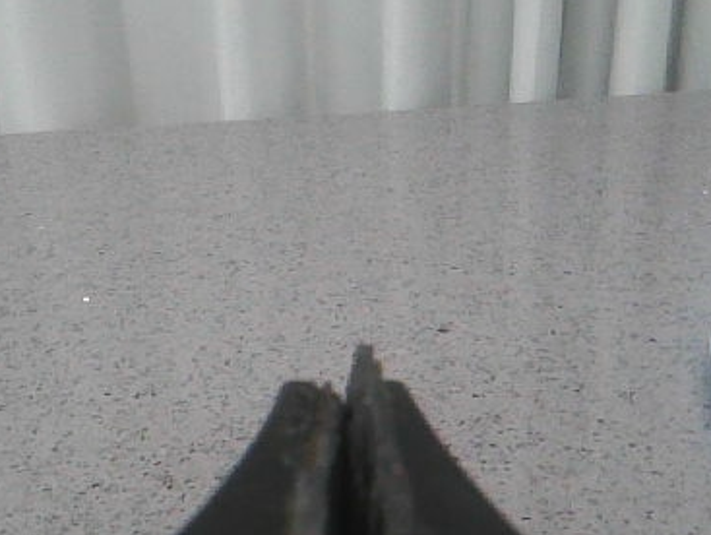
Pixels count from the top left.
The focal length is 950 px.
**how far the surface at <115, 369> from the surface at <692, 274>
Answer in cm. Tell me briefly.**
Around 29.9 centimetres, point to point.

**how far the surface at <10, 346> from the surface at <146, 204>
Answer in cm. Tell me briefly.**
Around 17.0 centimetres, point to point.

**how far the surface at <210, 380> from the surface at <314, 313>
Answer in cm. Tell me briefly.**
Around 7.4 centimetres, point to point.

**Distance of the surface at <314, 313> from the lens? Answer in cm. Tell me briefly.**
Approximately 48.2 centimetres.

**Range to the surface at <210, 380>? Answer in cm. Tell me briefly.**
Close to 43.1 centimetres.

**Is the surface at <115, 369> less than 59 centimetres away from where the picture was taken?**
Yes.

